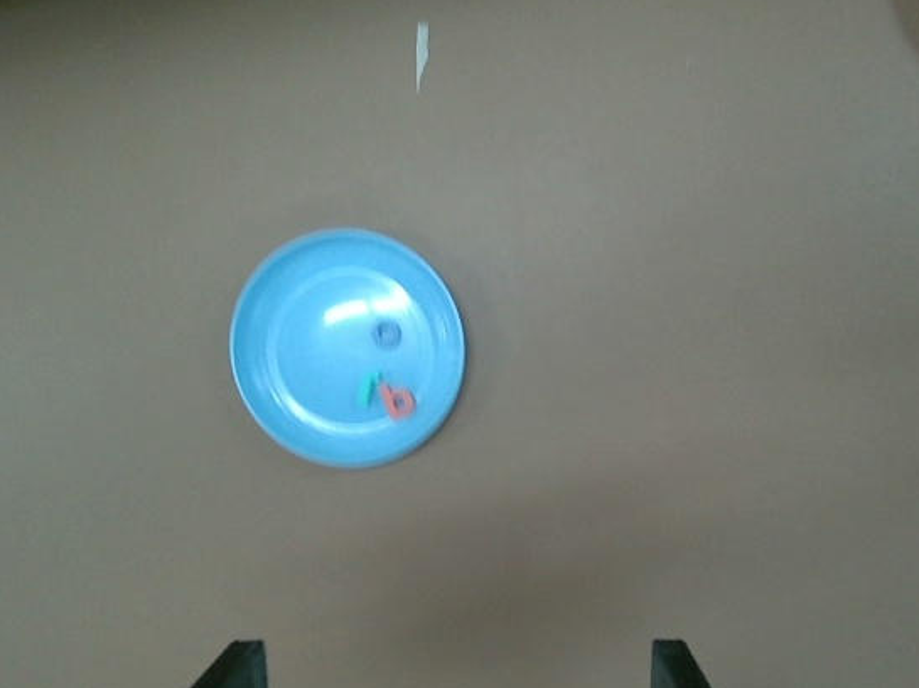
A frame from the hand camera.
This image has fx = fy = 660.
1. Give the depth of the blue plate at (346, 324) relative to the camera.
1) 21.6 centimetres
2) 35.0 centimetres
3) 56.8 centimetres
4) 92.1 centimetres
3
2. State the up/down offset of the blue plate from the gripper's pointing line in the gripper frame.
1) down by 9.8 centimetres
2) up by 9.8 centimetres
2
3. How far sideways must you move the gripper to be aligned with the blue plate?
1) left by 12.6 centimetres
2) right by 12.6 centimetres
1
